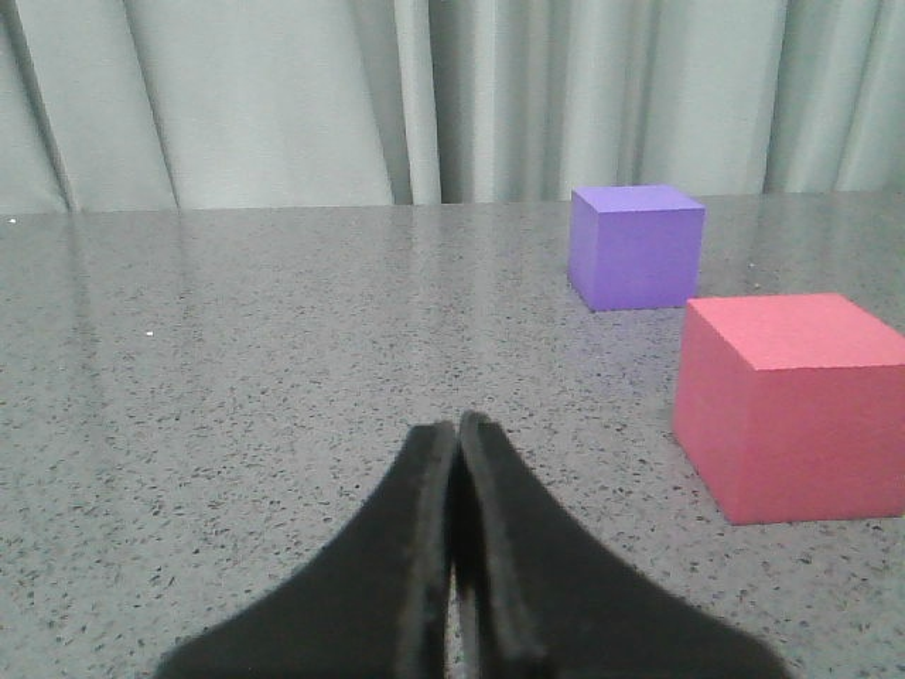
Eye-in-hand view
If the photo were flipped vertically, which side would the pink-red cube at column 789, row 416 be on, right or left?
A. left B. right
-> B. right
Does a band rising from the image's bottom edge touch the purple cube at column 637, row 234 before it touches the pink-red cube at column 789, row 416?
A. no B. yes
-> A. no
Viewing this photo on a small screen that starts at the top and scrolls down, which of the pink-red cube at column 789, row 416 or the purple cube at column 637, row 234 comes into view last?
A. the purple cube B. the pink-red cube
-> B. the pink-red cube
